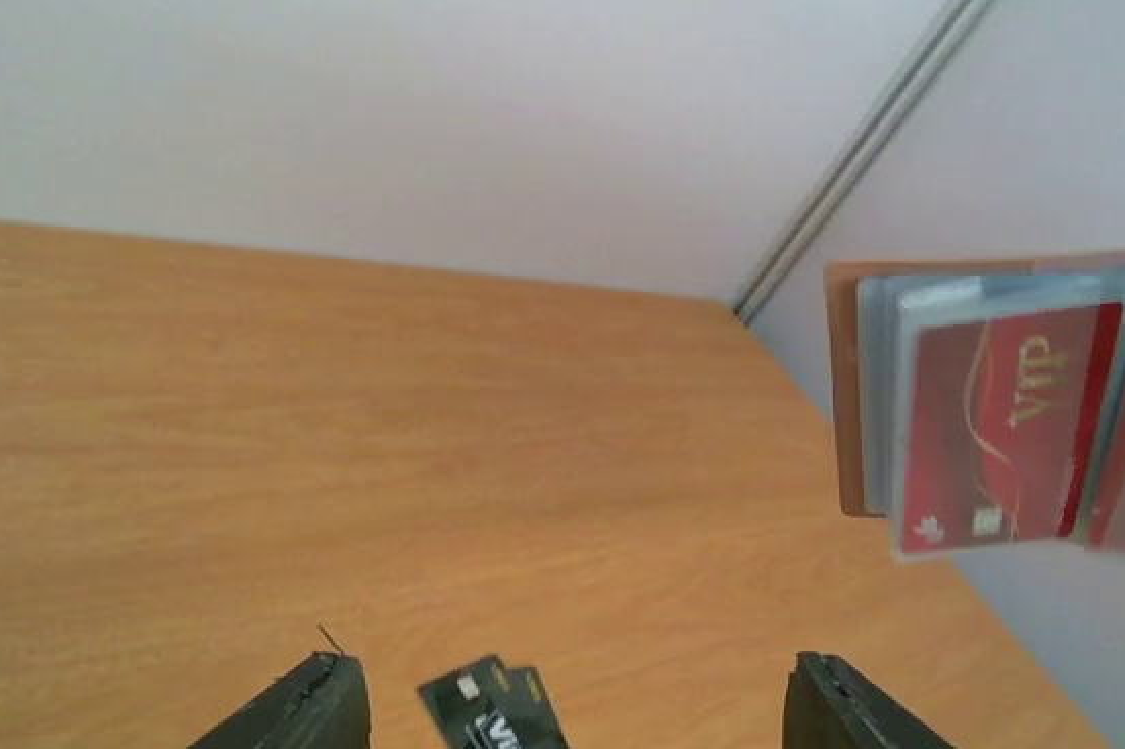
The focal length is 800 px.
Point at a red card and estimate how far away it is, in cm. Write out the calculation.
Location: (1007, 386)
Edges: (911, 420), (1094, 435)
Size in pixels = √((1094 − 911)² + (435 − 420)²) = 184 px
True size ≈ 5.2 cm
Distance = focal length × true size ÷ size in pixels = 800 × 5.2 ÷ 184 = 22.6 cm
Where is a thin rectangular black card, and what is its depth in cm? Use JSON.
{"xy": [493, 713], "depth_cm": 40.9}
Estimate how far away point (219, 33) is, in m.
0.487
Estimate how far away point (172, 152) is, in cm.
52.6
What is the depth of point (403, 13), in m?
0.532
